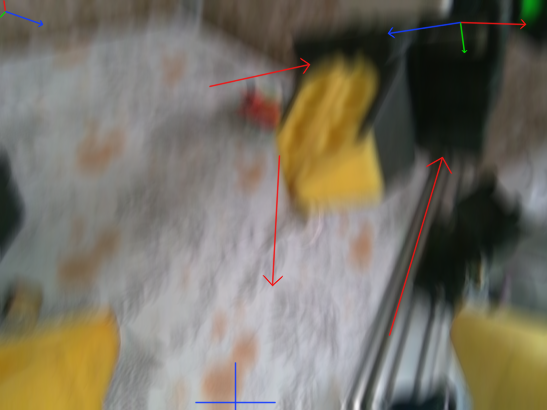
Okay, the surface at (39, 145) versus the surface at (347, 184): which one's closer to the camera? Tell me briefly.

Looks like the surface at (347, 184).

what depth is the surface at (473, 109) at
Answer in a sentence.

The depth is 15.0 centimetres.

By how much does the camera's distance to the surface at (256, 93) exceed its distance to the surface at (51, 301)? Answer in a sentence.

My estimate is 28.3 centimetres.

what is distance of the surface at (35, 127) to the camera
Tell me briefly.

Roughly 46.3 centimetres from the viewpoint.

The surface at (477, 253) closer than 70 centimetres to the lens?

Yep.

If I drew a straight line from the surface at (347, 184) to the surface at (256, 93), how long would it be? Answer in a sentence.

I get 51.4 centimetres.

